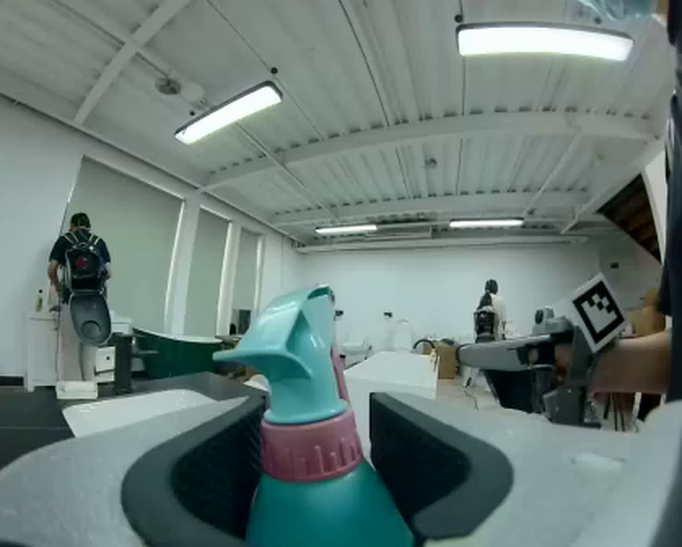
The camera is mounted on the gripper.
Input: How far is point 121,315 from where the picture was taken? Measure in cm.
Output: 236.9 centimetres
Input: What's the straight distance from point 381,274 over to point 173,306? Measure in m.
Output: 4.038 metres
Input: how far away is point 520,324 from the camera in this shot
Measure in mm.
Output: 4349 millimetres
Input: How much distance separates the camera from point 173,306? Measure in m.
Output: 3.007 metres
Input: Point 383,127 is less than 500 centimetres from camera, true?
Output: yes
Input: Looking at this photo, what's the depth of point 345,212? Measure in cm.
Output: 434.4 centimetres
